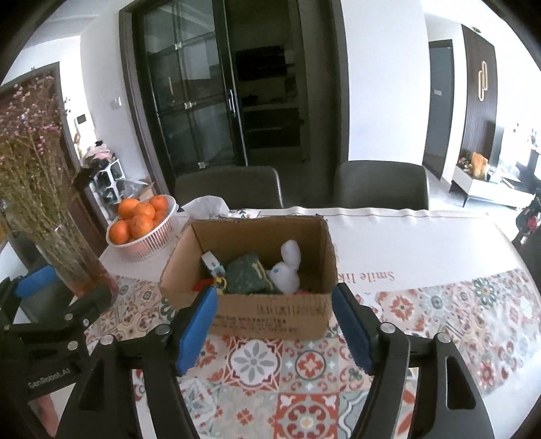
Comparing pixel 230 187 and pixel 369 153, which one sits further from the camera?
pixel 369 153

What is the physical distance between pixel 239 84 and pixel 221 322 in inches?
58.70

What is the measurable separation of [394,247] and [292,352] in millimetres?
348

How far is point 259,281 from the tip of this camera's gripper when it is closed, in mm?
186

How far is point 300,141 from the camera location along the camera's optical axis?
4.977 feet

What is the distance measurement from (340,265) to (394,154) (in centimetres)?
121.1

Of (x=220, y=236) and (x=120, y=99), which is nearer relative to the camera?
(x=220, y=236)

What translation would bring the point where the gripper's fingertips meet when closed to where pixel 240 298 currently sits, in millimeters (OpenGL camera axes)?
(-40, -41, -106)

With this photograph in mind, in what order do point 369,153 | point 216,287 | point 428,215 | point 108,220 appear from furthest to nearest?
point 108,220, point 369,153, point 428,215, point 216,287

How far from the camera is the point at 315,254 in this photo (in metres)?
0.374

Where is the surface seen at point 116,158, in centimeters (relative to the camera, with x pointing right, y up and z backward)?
(-138.7, 65.1, -136.6)

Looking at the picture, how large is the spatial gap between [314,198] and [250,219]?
1568 mm

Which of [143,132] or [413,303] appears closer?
[413,303]

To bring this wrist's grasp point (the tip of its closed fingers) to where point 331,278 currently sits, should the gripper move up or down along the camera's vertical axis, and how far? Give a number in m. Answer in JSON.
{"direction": "down", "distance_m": 0.023}

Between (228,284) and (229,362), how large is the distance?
0.450 feet

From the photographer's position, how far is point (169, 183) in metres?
1.664

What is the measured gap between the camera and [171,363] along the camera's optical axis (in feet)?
0.200

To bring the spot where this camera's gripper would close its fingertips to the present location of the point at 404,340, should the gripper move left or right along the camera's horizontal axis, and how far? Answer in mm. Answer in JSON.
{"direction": "right", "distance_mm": 52}

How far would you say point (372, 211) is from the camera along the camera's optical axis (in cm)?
56.9

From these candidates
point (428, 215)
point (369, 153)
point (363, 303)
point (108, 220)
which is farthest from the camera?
point (108, 220)

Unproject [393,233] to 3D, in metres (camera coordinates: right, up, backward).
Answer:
(0.320, -0.003, -0.493)

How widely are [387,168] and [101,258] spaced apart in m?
1.020

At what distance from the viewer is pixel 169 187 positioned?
168.9 centimetres

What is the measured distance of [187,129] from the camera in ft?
4.474

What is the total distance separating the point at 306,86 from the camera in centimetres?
120.9

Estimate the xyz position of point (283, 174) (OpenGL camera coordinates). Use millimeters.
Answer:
(113, 672, -2357)

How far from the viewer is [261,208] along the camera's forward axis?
2.095 feet
